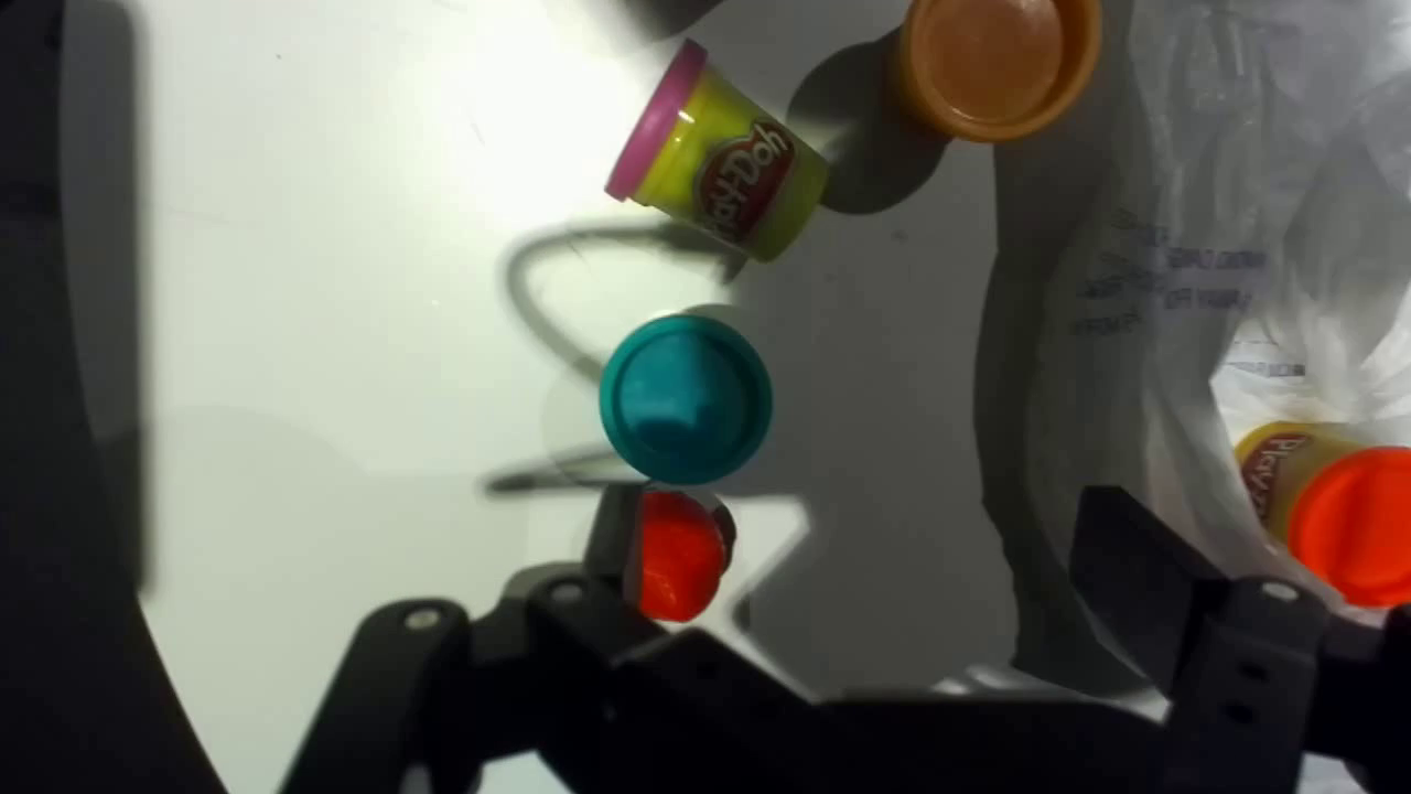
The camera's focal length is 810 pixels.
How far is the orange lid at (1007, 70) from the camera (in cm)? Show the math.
True size ≈ 5.0 cm
Opposite edges: (901, 70), (1091, 70)
Apparent size = 1091 - 901 = 190 px
Distance = focal length * true size / apparent size = 810 * 5.0 / 190 = 21.3 cm
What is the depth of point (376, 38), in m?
0.262
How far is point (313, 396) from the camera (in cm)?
29.4
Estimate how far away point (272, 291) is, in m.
0.284
